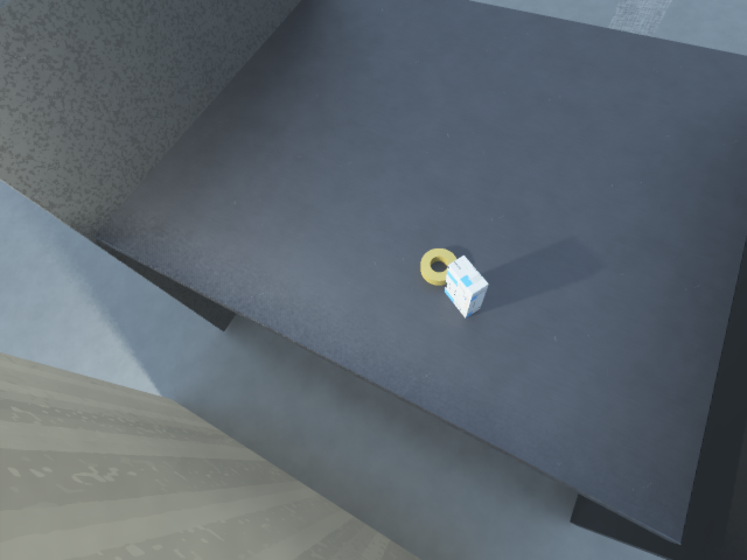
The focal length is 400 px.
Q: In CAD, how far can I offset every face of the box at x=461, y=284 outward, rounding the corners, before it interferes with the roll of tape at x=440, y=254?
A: 1cm.
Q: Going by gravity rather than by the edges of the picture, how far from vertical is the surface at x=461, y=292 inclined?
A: 1°.
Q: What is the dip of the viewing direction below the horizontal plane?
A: 64°.
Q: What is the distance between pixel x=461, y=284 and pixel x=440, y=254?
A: 12cm.
